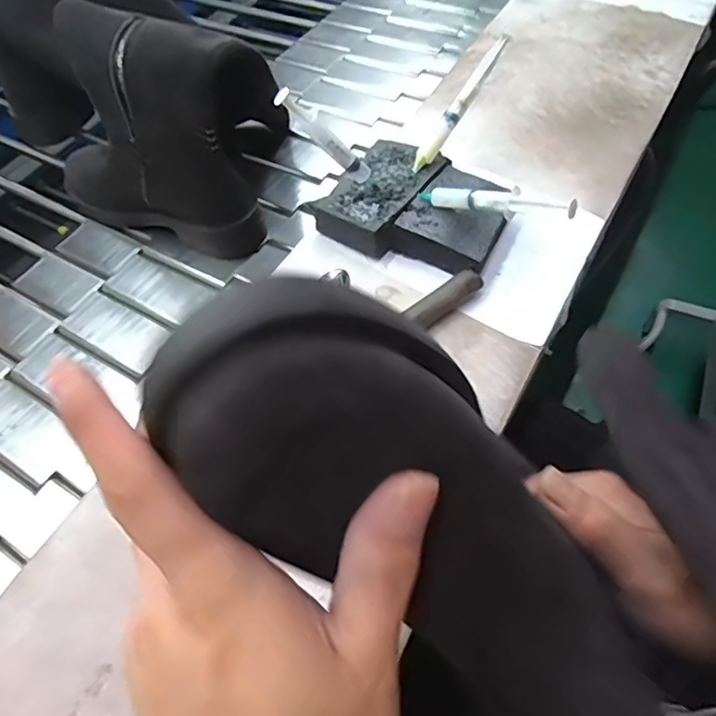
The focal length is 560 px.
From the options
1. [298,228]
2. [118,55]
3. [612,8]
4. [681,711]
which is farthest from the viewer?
[612,8]

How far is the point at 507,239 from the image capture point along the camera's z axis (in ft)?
1.710

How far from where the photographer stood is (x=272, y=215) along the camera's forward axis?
0.652 meters

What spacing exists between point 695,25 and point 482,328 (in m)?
0.575

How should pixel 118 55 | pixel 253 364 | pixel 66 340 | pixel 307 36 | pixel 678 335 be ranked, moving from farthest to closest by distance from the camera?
1. pixel 678 335
2. pixel 307 36
3. pixel 66 340
4. pixel 118 55
5. pixel 253 364

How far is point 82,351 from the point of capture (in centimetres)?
56.3

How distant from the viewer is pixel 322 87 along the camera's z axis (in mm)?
801

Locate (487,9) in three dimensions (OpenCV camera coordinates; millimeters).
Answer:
(208, -558, 892)

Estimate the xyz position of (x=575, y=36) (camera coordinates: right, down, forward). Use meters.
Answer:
(0.273, -0.404, 0.700)

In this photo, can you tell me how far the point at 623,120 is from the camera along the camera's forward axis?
60.8 centimetres

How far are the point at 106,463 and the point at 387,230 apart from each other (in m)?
0.396

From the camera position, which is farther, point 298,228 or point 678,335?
point 678,335

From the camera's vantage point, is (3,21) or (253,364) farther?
(3,21)

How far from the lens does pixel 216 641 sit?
0.155 metres

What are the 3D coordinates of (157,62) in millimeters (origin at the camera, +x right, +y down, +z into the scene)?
(-173, -256, 482)

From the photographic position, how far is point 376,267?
521mm

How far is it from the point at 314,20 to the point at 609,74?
493 mm

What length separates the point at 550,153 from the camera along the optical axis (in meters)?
0.584

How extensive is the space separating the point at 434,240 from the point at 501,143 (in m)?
0.185

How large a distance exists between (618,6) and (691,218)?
98.8 centimetres

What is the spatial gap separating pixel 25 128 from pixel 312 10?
50.2 centimetres

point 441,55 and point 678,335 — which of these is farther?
point 678,335

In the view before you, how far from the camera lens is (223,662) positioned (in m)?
0.154
